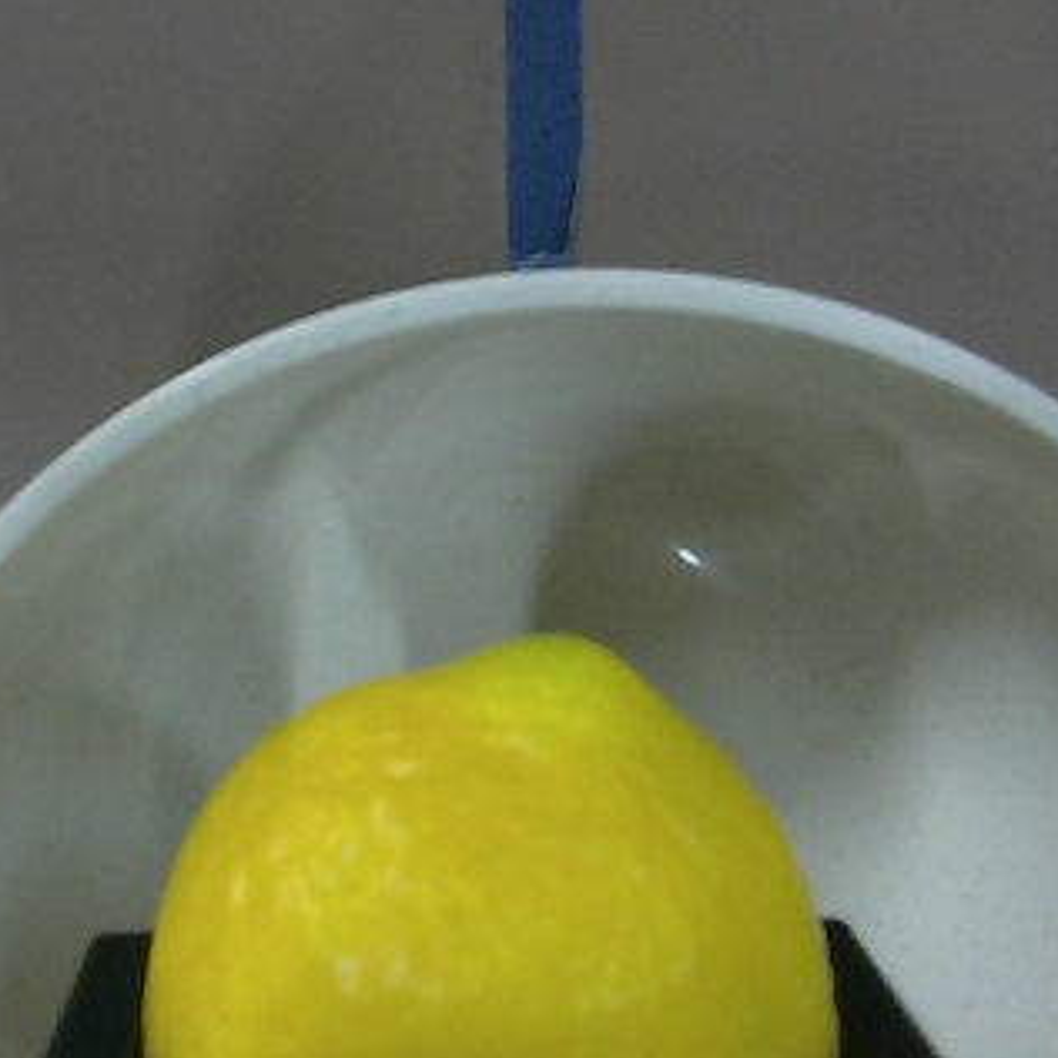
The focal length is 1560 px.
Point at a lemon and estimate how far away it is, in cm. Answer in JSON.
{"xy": [493, 979], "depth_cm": 13.5}
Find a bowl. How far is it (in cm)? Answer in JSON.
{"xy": [299, 507], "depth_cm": 20.7}
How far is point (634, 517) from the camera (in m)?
0.210
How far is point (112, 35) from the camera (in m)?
0.204
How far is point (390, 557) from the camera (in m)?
0.211
